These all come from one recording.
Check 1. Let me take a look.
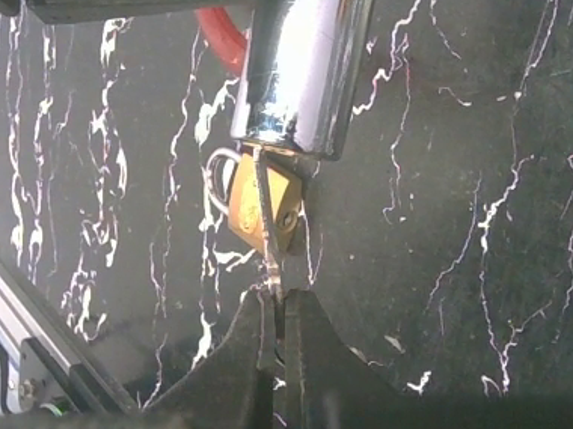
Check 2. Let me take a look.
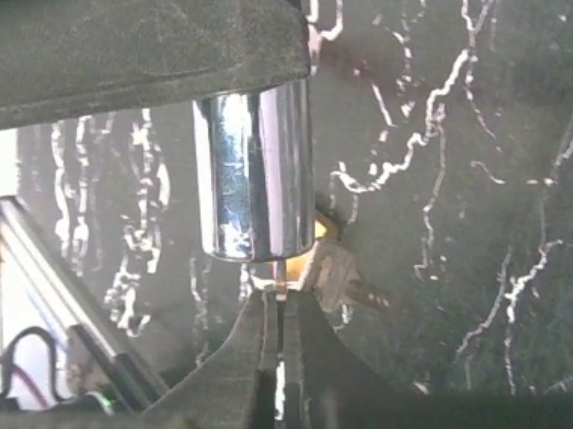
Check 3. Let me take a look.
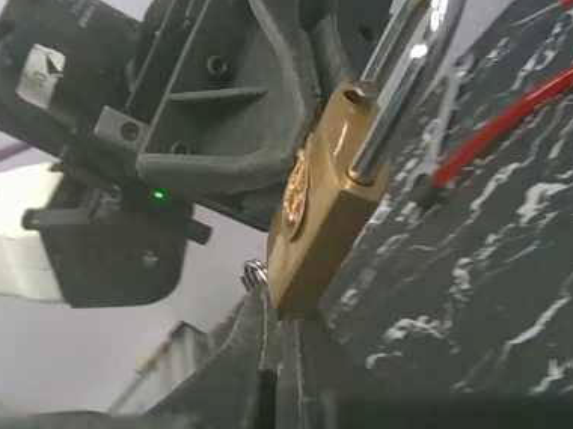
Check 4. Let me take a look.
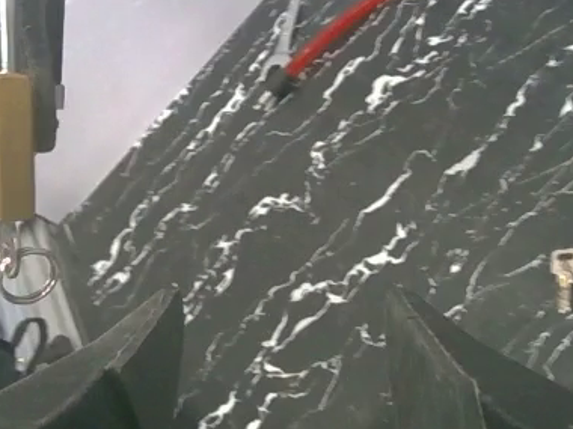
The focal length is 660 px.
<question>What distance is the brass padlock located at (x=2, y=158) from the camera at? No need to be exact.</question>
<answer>14 centimetres.</answer>
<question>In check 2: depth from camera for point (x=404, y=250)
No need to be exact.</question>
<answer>25 centimetres.</answer>
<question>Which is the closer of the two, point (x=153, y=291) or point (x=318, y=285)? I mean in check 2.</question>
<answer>Point (x=318, y=285).</answer>
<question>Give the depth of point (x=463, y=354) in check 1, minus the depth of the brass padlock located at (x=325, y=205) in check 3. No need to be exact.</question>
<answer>10 centimetres.</answer>
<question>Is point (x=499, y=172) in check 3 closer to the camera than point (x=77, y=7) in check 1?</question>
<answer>No.</answer>
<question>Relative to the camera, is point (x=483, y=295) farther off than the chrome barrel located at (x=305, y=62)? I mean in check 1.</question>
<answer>Yes.</answer>
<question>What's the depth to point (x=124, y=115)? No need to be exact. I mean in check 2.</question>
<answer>43 centimetres.</answer>
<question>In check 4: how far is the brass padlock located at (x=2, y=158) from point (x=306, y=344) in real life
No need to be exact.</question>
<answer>39 centimetres.</answer>
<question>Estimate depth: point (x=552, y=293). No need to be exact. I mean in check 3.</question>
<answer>43 centimetres.</answer>
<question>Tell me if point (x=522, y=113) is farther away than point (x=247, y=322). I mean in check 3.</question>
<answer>Yes.</answer>
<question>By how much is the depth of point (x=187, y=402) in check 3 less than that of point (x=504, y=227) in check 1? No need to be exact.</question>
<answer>12 centimetres.</answer>
